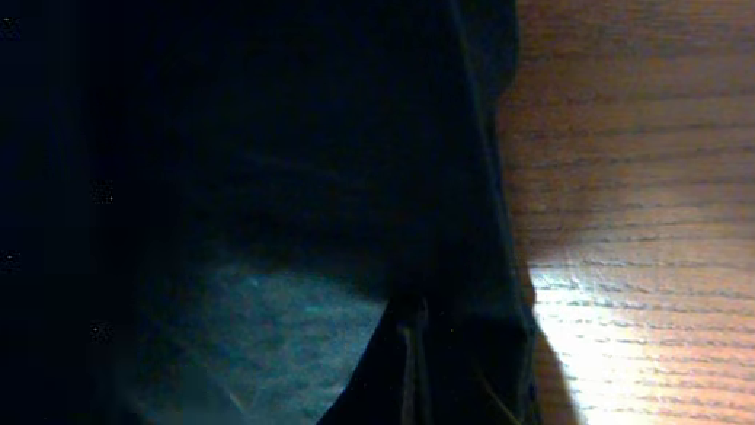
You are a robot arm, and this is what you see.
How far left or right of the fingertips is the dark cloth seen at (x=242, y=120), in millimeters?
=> Approximately 31 millimeters left.
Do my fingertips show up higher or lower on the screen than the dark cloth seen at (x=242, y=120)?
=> In the 2D image, the fingertips appear lower than the dark cloth seen at (x=242, y=120).
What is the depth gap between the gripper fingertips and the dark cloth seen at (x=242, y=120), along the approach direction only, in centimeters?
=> Approx. 1.1 centimeters.
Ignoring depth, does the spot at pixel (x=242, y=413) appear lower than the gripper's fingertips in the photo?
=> Yes.
